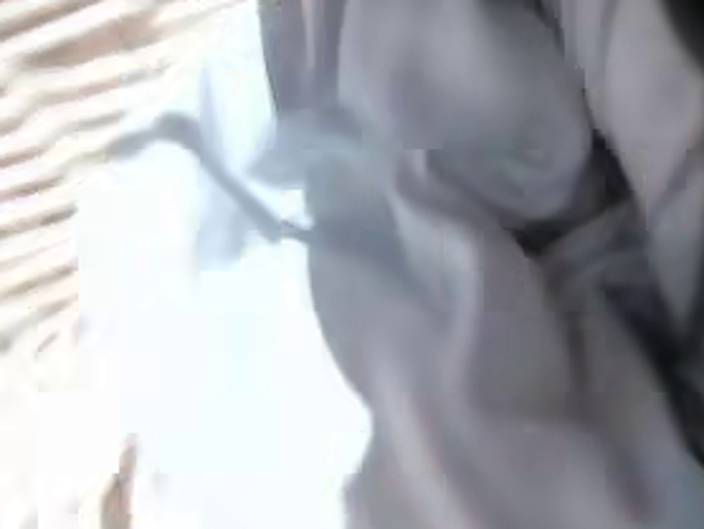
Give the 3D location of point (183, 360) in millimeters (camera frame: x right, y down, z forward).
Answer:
(-28, 16, 142)

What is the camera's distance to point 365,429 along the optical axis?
0.363 feet

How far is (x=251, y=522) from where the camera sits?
0.131 metres

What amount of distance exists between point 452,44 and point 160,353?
0.264ft

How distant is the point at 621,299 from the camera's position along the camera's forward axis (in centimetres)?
9.4

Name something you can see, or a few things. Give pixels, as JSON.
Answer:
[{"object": "white cloth", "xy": [495, 421]}]

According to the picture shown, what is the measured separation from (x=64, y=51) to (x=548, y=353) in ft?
0.399

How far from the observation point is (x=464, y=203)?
9.8 cm

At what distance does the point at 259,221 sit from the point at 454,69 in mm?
52

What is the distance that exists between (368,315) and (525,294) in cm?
2.0

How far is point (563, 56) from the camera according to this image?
88 mm

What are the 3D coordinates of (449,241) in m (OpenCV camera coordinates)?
(0.012, -0.003, 0.097)

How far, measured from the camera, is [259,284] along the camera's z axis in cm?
13.4

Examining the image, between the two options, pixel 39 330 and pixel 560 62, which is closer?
pixel 560 62

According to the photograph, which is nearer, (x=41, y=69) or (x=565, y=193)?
(x=565, y=193)

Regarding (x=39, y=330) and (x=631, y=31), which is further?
(x=39, y=330)

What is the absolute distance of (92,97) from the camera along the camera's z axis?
17.1 centimetres

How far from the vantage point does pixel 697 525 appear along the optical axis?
0.089m
